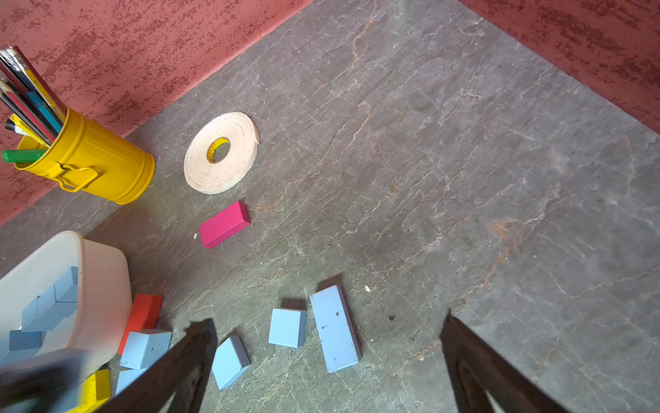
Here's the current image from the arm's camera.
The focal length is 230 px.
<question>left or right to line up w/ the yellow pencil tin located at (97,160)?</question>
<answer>left</answer>
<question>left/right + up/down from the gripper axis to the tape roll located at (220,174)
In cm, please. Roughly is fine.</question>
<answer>15cm left, 2cm down</answer>
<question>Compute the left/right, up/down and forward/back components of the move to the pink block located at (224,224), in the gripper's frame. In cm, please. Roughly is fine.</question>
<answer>12cm left, 6cm down, 18cm forward</answer>
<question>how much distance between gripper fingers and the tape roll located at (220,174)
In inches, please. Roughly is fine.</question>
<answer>11in</answer>
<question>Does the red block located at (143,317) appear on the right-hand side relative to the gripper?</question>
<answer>no</answer>
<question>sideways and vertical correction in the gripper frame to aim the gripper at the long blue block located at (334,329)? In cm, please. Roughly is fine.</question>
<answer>1cm right, 10cm down</answer>
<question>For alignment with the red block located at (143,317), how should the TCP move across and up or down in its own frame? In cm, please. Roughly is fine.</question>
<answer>21cm left, 15cm down</answer>
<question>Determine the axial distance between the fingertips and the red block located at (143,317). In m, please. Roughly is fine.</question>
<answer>0.12m</answer>
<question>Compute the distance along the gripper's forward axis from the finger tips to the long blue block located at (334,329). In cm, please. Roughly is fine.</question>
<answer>7cm</answer>
